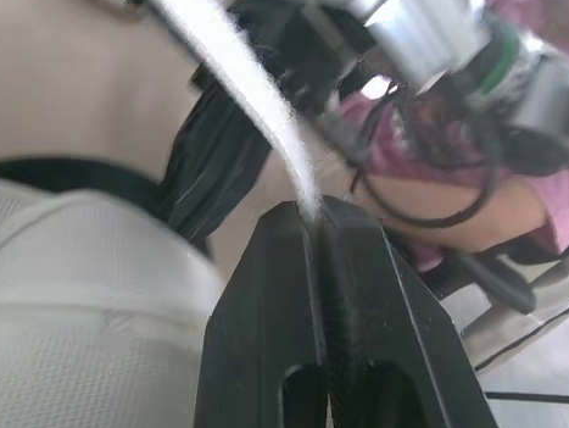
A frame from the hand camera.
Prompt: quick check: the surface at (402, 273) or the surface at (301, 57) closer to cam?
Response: surface at (402, 273)

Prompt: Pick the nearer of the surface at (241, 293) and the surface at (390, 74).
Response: surface at (241, 293)

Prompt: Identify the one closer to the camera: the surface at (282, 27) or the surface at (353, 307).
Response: surface at (353, 307)

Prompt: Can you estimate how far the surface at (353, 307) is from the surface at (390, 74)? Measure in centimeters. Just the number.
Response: 12.8

